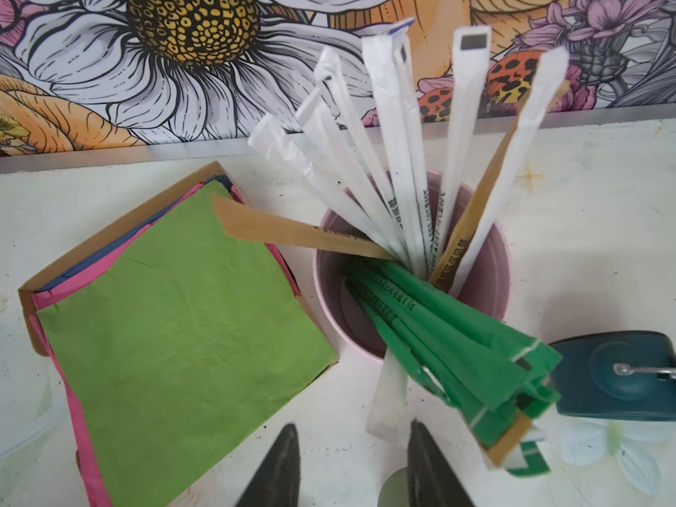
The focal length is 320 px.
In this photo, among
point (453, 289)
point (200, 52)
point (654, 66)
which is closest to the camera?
point (453, 289)

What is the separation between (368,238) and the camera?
204 mm

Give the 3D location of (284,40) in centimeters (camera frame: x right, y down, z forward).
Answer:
(-4.4, -16.5, 27.1)

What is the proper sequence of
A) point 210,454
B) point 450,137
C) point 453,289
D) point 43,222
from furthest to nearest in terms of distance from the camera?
point 43,222
point 210,454
point 453,289
point 450,137

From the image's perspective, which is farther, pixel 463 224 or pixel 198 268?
pixel 198 268

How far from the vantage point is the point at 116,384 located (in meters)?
0.281

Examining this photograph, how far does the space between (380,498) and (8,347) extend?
0.400 metres

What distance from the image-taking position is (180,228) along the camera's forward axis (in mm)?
304

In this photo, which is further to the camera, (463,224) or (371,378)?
(371,378)

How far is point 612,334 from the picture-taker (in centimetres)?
22.5

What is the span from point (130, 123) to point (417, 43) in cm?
31.3

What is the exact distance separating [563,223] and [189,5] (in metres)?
0.376

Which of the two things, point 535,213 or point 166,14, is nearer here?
point 166,14

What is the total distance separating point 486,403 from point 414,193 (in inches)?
4.37

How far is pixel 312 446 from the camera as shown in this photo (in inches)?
11.67

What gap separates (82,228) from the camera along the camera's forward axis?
0.369 m

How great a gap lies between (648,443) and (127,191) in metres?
0.571

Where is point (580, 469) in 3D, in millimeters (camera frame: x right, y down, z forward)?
(216, 179, 269)

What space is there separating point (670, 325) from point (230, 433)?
405mm

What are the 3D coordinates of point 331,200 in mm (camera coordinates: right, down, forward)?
(-3, -25, 165)

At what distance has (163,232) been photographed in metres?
0.305

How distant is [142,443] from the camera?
260 mm

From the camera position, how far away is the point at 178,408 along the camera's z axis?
10.43 inches
